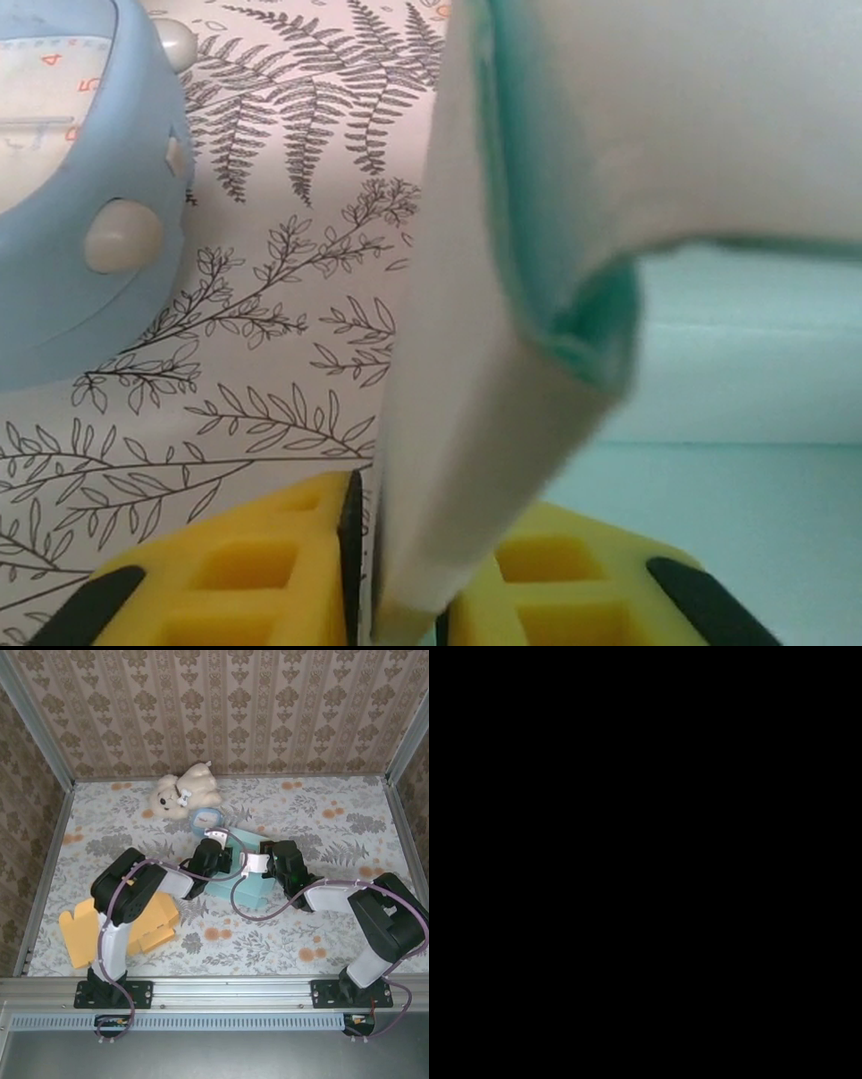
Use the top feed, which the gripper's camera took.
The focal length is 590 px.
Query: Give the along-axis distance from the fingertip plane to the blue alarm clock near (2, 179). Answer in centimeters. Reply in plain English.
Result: In the pointing direction, the distance still to close between the jaws and the blue alarm clock near (2, 179) is 3.9 cm.
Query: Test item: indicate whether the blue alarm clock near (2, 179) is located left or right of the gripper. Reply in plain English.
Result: Aligning the TCP with the blue alarm clock near (2, 179) requires a shift to the left.
